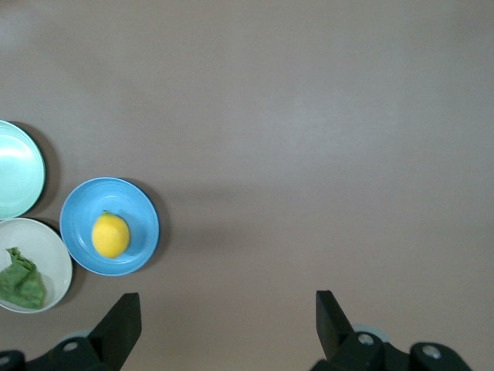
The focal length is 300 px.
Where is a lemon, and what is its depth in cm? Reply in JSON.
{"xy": [110, 235], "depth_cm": 55.0}
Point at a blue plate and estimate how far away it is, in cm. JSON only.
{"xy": [80, 208], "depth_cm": 59.7}
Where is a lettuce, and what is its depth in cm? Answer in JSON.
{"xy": [21, 283], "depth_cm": 61.0}
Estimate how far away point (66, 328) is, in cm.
64.1
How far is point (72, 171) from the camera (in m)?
0.60
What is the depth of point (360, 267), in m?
0.60
